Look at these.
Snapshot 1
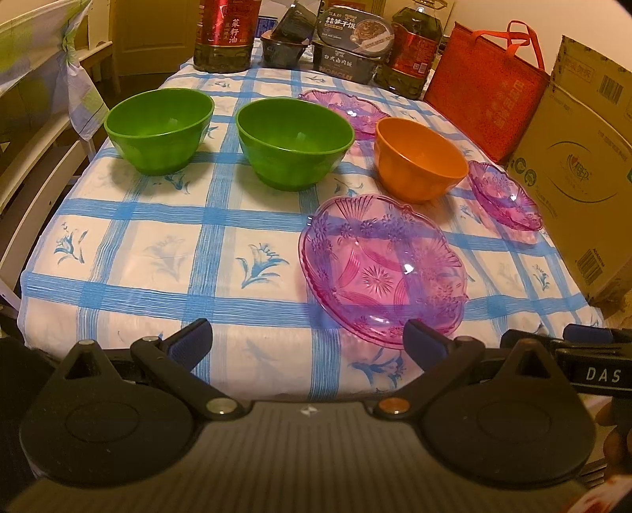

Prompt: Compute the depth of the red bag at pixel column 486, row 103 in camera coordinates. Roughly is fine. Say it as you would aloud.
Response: fifty-eight centimetres

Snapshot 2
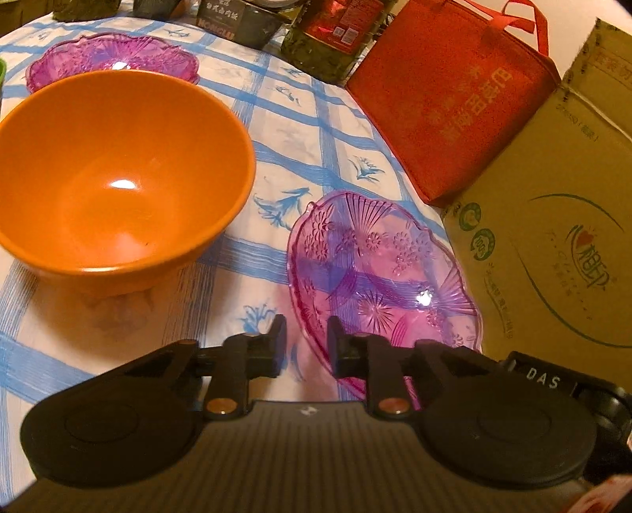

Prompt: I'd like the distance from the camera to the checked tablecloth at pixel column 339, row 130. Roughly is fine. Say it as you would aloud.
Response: thirty-nine centimetres

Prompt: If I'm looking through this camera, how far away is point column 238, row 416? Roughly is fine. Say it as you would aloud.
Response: six centimetres

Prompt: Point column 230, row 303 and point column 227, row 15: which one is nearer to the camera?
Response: point column 230, row 303

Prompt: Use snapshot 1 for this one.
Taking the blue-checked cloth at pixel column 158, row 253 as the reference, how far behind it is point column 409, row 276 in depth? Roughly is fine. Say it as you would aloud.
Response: five centimetres

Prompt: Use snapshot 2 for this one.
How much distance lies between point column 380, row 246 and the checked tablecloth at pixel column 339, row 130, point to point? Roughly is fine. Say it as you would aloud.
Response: twenty-one centimetres

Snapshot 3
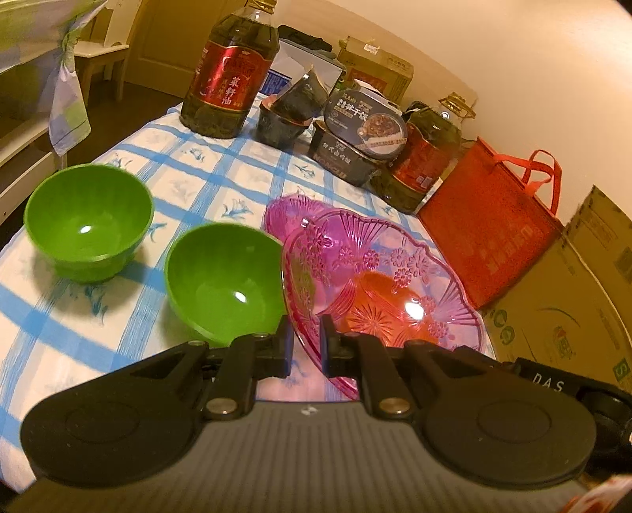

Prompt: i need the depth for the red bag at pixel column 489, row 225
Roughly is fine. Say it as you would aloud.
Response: fifty-eight centimetres

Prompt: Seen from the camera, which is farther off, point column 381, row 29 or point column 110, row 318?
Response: point column 381, row 29

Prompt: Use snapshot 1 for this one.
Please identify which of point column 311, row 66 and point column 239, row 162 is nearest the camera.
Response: point column 239, row 162

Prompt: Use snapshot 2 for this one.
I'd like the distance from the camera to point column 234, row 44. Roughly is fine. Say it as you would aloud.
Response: forty-three centimetres

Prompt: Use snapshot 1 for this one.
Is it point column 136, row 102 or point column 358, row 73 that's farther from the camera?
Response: point column 358, row 73

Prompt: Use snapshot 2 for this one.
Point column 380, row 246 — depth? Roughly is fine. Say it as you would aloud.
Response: twenty-seven centimetres

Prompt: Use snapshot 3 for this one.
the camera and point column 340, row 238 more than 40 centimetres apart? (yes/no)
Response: no

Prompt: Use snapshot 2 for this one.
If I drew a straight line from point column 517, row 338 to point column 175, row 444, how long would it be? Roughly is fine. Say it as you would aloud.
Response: thirty-one centimetres

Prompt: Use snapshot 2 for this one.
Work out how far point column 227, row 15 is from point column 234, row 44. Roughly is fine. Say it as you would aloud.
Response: six centimetres

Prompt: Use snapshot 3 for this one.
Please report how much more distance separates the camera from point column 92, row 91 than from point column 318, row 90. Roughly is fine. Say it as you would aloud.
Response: seventy-six centimetres

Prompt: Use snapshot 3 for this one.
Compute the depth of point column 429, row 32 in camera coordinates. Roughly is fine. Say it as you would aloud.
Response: one hundred thirty-six centimetres

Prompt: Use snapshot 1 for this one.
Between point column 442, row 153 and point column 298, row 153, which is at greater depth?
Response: point column 442, row 153

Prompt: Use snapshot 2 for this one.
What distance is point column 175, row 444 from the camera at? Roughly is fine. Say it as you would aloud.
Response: four centimetres

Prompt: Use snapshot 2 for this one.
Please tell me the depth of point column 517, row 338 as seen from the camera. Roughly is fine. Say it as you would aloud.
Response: twenty-four centimetres

